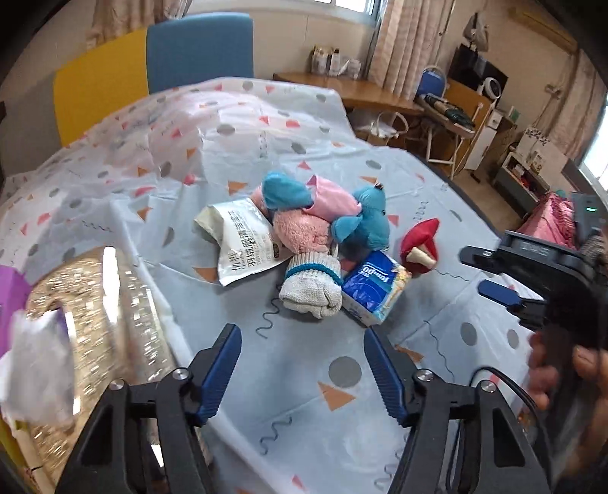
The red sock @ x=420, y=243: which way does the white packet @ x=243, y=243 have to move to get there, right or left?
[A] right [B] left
[A]
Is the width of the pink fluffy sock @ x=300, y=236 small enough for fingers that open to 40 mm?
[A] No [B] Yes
[A]
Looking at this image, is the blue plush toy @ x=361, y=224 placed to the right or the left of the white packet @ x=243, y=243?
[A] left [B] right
[B]
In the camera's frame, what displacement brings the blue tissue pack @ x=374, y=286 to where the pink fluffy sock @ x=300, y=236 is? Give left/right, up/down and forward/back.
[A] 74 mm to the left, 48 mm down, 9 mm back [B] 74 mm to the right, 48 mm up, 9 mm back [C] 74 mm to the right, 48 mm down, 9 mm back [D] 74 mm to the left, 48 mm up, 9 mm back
[D]
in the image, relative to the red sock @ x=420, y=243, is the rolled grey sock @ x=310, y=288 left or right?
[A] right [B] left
[B]
